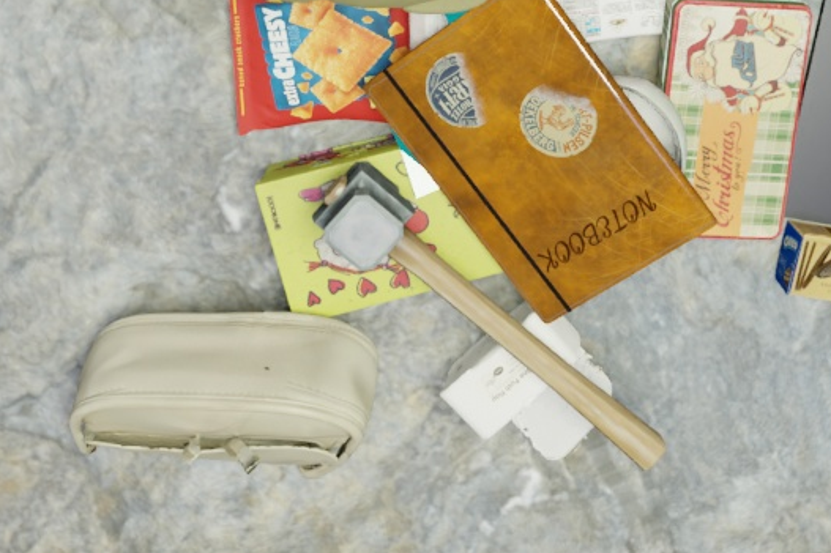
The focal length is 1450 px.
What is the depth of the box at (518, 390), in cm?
117.7
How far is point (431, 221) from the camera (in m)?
1.105
